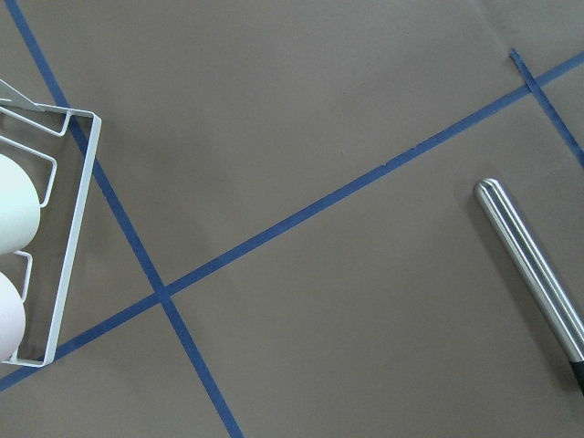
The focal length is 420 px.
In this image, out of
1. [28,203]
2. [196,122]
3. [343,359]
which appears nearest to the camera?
[28,203]

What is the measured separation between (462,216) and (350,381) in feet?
0.591

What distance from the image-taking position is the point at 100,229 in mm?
385

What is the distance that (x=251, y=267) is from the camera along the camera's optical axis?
0.383 metres

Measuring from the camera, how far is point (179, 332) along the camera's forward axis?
0.375m

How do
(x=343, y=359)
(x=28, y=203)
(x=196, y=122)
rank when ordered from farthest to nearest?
(x=196, y=122) > (x=343, y=359) > (x=28, y=203)

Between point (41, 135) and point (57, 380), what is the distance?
22.2 cm

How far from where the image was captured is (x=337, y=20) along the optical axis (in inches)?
16.31

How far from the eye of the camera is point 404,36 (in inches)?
16.26

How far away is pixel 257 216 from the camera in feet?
1.276

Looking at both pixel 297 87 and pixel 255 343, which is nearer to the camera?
pixel 255 343

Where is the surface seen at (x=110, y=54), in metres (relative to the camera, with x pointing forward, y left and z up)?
(0.407, 0.174, 0.161)

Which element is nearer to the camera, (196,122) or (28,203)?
(28,203)

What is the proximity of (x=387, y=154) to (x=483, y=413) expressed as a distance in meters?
0.245

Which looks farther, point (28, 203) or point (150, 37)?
point (150, 37)

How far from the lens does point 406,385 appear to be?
37.1cm

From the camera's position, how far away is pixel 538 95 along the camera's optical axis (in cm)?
40.7

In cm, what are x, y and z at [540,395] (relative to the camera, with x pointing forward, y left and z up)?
(37.1, -21.8, -15.3)

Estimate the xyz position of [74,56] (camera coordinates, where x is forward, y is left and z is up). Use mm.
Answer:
(406, 209, 159)

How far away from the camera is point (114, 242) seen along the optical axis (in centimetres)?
38.4

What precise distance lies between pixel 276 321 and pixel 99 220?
0.185 metres

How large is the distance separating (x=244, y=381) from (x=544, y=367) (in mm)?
266

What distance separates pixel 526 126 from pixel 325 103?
0.634 feet
